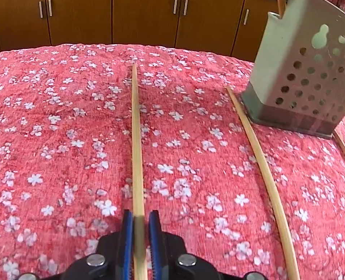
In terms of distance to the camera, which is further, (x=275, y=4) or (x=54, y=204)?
(x=275, y=4)

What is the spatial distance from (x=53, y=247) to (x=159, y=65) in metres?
0.231

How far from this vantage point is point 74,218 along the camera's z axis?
116 millimetres

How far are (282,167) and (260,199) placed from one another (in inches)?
1.83

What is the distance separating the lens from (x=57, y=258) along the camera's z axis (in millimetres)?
97

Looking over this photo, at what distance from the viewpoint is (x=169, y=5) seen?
1.090 metres

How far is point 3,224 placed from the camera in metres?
0.101

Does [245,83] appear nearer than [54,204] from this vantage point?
No

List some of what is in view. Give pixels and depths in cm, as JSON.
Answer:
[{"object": "chopstick", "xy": [138, 159], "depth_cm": 15.2}, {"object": "perforated utensil holder", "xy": [311, 73], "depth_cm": 17.3}]

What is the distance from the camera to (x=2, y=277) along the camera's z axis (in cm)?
7.8

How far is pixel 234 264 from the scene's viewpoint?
0.113 m

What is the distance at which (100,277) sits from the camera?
0.064 meters

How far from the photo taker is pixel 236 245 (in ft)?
0.403

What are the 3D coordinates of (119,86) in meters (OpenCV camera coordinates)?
(-0.054, -0.057, 0.222)

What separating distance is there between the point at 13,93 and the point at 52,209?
0.156 meters

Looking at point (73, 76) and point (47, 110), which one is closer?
point (47, 110)

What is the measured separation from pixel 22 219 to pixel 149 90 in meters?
0.167

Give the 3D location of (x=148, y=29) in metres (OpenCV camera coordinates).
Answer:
(-0.119, -0.646, 1.182)
